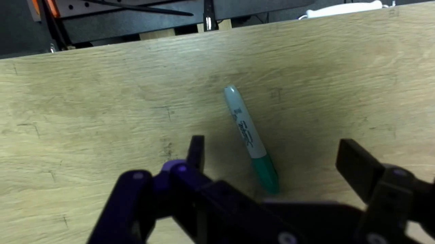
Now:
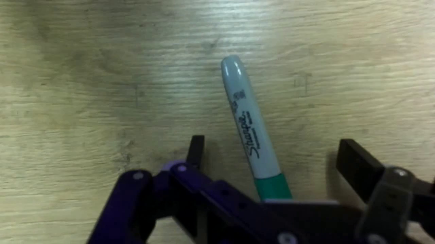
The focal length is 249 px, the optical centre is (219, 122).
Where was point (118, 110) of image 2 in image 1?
[158, 124]
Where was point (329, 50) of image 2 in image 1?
[293, 71]
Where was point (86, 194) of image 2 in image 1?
hidden
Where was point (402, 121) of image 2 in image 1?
[339, 111]
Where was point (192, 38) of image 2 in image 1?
[201, 72]
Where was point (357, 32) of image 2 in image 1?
[310, 57]
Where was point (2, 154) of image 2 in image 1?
[86, 160]
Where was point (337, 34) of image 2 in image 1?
[298, 60]
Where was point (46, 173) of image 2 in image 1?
[117, 168]
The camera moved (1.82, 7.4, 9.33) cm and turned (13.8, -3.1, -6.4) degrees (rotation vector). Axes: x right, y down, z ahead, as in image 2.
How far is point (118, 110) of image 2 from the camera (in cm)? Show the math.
Match in image 1: (158, 124)
Lens distortion: small
With the camera's turn undone = (158, 124) rotated by (-13.8, 3.1, 6.4) degrees = (167, 178)
Shift in y = 178 − 110 = 68 px
Pixels from centre = 178 − 122 = 56 px
Depth = (focal length × move down − pixels from centre × move ahead) / shift = (249 × 7.4 − 56 × 9.33) / 68 = (1842.6 − 522.48) / 68 = 1320.12 / 68 = 19.4 cm
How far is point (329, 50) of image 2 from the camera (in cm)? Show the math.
Match in image 1: (293, 71)
Lens distortion: small
With the camera's turn undone = (293, 71) rotated by (-13.8, 3.1, 6.4) degrees = (309, 140)
Shift in y = 140 − 50 = 90 px
Pixels from centre = 140 − 122 = 18 px
Depth = (focal length × move down − pixels from centre × move ahead) / shift = (249 × 7.4 − 18 × 9.33) / 90 = (1842.6 − 167.94) / 90 = 1674.66 / 90 = 18.6 cm
